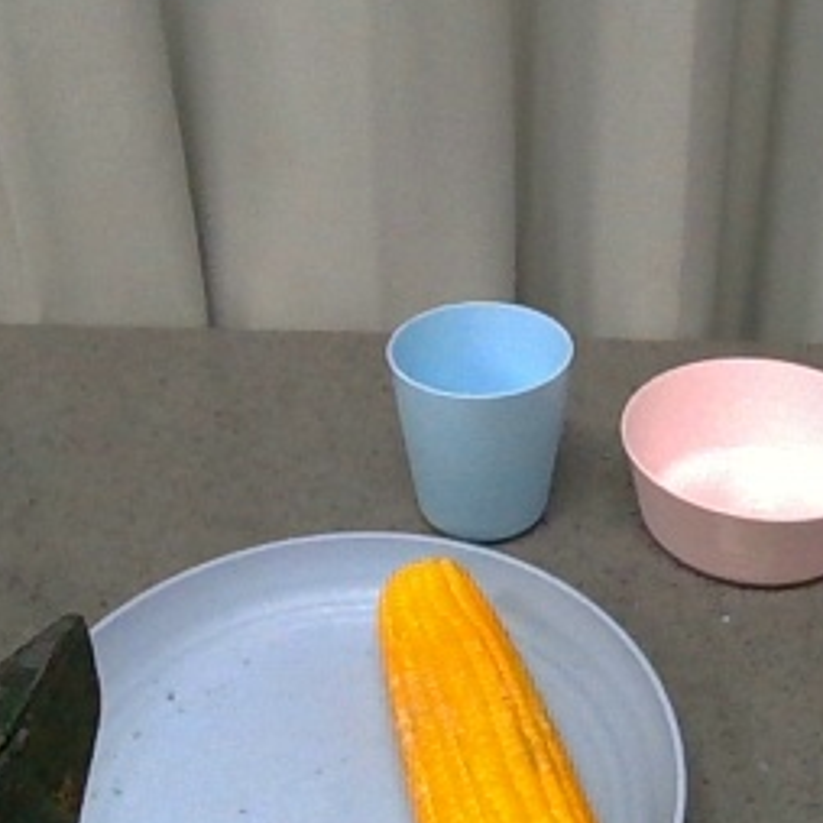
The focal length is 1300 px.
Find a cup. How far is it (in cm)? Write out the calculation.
Position in the image: (477, 367)
Edges: (403, 421), (562, 421)
Size in pixels = 562 − 403 = 159 px
True size ≈ 6.5 cm
Depth = focal length × true size / size in pixels = 1300 × 6.5 / 159 = 53.1 cm
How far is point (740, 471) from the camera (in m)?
0.596
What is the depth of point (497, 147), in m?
0.680
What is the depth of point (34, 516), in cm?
57.8
